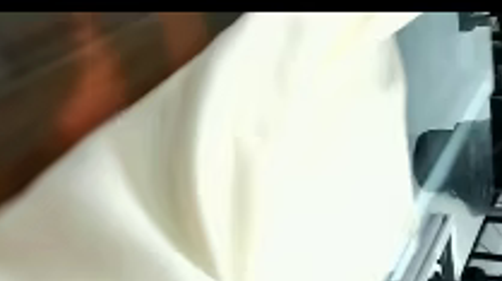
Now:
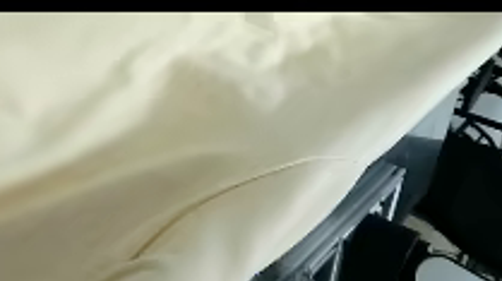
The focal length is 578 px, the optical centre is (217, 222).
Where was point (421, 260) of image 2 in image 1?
out of view
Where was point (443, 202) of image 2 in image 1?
out of view
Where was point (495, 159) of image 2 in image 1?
out of view
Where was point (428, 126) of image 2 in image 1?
[466, 153]
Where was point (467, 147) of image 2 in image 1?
out of view
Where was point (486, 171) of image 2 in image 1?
out of view
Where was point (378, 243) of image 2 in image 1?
out of view
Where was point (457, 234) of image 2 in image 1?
out of view
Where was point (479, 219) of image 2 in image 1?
out of view
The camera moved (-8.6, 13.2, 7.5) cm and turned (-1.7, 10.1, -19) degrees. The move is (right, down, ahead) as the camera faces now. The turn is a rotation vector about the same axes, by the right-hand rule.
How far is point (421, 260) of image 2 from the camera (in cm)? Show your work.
Same point in image 1: out of view, so can't triangulate
Depth: about 68.8 cm
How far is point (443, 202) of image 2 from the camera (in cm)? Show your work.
Same point in image 1: out of view, so can't triangulate
Depth: about 189.5 cm
